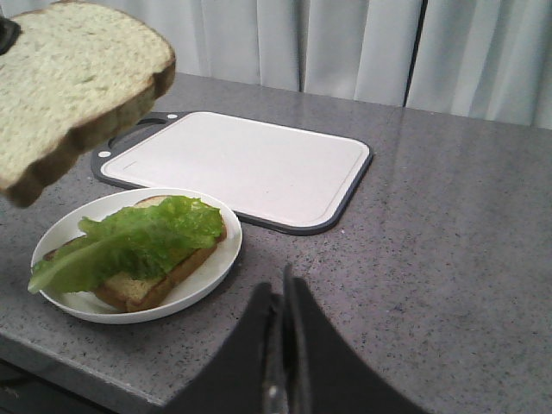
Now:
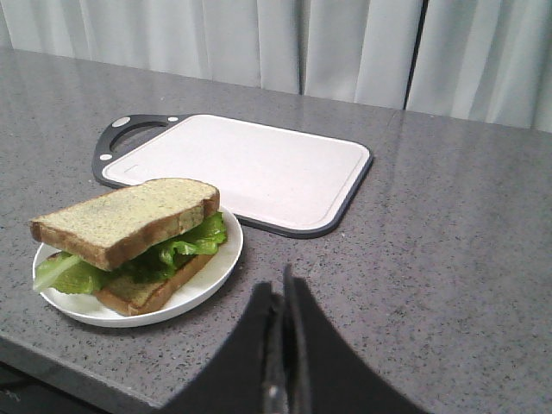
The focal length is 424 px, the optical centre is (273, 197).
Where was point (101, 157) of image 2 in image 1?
[100, 154]
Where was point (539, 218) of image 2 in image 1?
[539, 215]
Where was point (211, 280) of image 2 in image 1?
[210, 277]
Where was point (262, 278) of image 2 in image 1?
[262, 274]
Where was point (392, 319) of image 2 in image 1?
[392, 316]
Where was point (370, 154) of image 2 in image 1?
[370, 151]
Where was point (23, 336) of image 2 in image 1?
[22, 333]
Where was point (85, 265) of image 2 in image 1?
[83, 262]
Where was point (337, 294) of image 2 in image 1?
[337, 290]
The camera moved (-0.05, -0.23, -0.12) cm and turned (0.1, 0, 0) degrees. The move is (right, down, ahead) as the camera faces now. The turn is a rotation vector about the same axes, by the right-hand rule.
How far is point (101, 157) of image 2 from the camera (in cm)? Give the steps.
In image 1: (100, 154)
Lens distortion: small
Corrected for the turn = (100, 154) rotated by (-0.1, 0, 0) degrees = (100, 155)
Parallax in y = 155 - 157 = -2 px, too small to triangulate
Depth by eye: about 57.2 cm
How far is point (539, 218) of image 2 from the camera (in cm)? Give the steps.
In image 1: (539, 215)
Lens distortion: small
Corrected for the turn = (539, 215) rotated by (-0.1, 0, 0) degrees = (539, 216)
Parallax in y = 216 - 218 = -2 px, too small to triangulate
Depth by eye: about 47.9 cm
